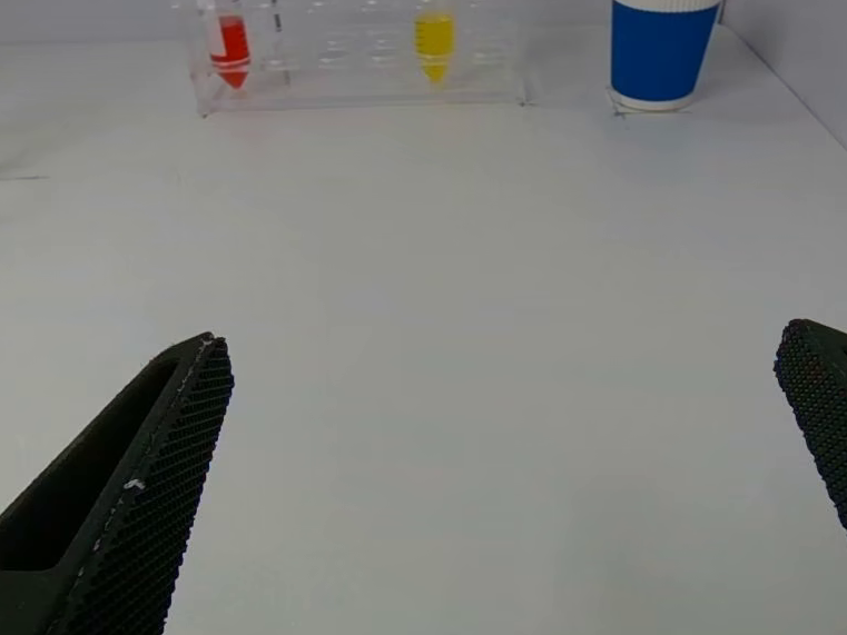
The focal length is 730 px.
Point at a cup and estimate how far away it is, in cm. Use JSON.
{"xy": [658, 85], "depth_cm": 48.3}
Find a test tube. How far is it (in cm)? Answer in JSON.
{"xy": [430, 29], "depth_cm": 49.7}
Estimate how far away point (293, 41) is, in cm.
63.3
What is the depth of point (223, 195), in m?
0.427
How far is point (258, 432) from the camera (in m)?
0.286
